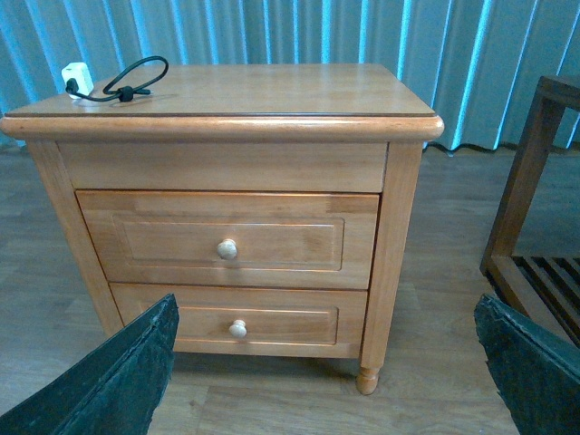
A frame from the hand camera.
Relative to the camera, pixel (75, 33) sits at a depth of 1402 mm.
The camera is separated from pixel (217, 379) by 648 mm.
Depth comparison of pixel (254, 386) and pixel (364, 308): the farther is pixel (254, 386).
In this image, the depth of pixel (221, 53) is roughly 1408 mm.
